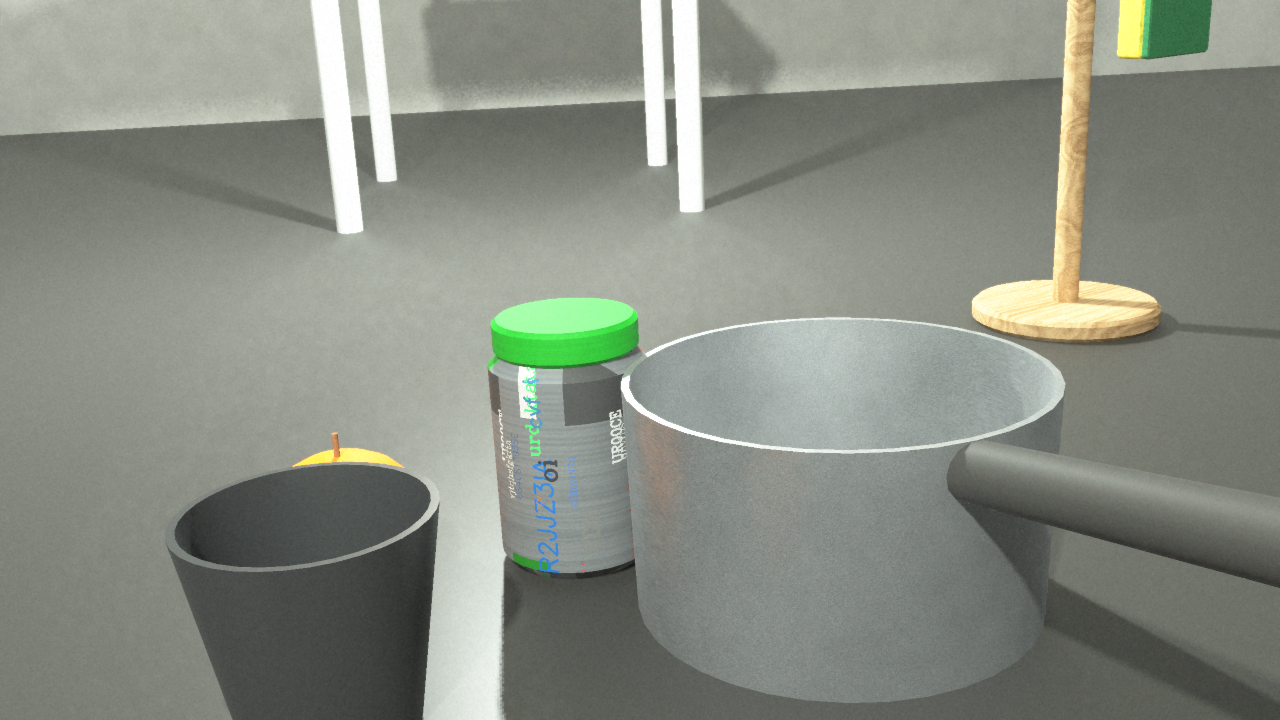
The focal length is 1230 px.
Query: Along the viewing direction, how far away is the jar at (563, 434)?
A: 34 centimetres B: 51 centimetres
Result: B
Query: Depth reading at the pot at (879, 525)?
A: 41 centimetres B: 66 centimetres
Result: A
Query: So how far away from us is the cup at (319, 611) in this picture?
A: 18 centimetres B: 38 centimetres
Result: B
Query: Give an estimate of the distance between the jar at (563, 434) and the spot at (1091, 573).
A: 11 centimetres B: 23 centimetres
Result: B
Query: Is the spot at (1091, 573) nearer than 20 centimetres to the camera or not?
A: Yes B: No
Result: B
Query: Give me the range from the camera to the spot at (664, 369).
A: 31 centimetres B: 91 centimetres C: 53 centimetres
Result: C
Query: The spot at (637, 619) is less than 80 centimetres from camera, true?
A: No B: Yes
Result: B
